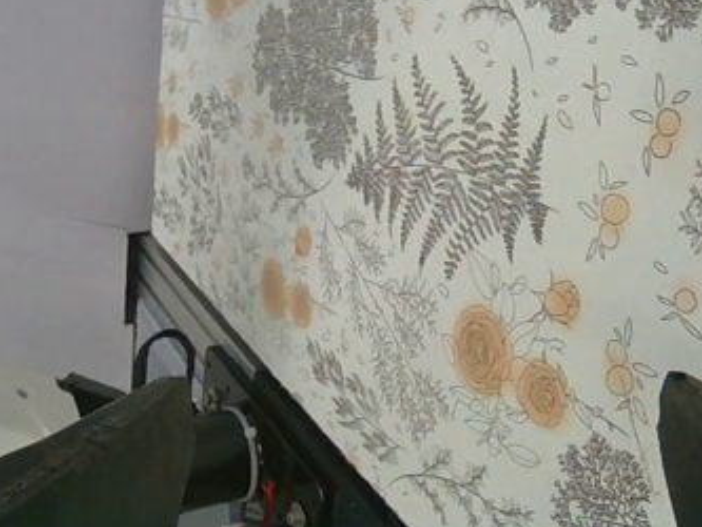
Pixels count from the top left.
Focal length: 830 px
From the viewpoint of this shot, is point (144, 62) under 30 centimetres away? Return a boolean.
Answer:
False
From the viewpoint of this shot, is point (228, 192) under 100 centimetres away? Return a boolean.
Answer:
True
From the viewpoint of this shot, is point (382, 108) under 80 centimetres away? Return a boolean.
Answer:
True
